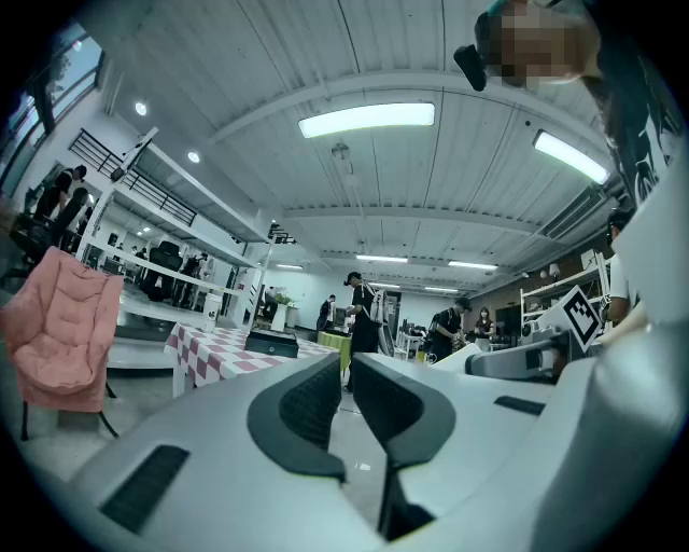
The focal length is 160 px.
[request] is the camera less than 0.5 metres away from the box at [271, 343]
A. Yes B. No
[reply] B. No
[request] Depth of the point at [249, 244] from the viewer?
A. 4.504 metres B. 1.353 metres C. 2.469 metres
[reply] C. 2.469 metres
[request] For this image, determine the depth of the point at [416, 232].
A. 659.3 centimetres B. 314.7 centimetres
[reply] B. 314.7 centimetres
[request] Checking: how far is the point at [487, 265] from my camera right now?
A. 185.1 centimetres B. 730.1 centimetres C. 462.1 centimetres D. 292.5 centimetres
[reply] D. 292.5 centimetres
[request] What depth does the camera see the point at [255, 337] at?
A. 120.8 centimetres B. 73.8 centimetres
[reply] B. 73.8 centimetres
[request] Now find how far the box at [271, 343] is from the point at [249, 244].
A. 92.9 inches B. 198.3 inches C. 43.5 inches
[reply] A. 92.9 inches
